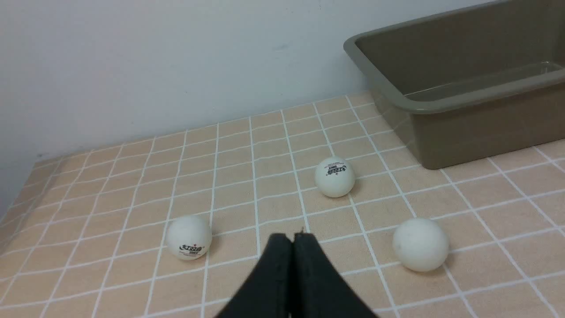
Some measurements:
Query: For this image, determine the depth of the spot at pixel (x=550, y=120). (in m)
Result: 0.376 m.
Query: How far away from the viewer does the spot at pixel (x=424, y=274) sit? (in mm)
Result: 306 mm.
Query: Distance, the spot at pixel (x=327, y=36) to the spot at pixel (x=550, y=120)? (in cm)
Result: 28.5 cm.
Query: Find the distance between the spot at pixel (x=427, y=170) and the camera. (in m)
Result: 0.407 m.
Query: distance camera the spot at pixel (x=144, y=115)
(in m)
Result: 0.586 m.
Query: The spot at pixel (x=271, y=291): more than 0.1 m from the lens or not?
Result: No.
